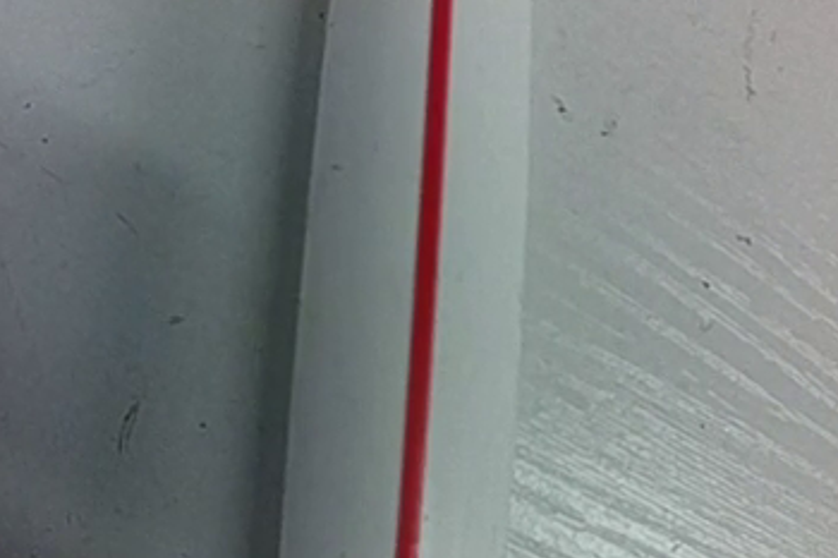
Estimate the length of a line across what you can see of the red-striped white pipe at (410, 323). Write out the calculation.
Real size ≈ 2.7 cm
Endpoints: (300, 315), (517, 331)
Size in the image = sqrt((517 - 300)^2 + (331 - 315)^2) = 218 px
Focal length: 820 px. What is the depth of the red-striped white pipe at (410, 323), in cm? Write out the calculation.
Distance from the camera = focal length * real size / size in the image = 820 * 2.7 / 218 = 10.2 cm
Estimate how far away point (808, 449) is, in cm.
10.5
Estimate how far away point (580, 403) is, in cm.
10.4
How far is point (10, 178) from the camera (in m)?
0.10
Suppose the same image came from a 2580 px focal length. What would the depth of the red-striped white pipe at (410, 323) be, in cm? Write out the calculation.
Distance from the camera = focal length * real size / size in the image = 2580 * 2.7 / 218 = 32.0 cm
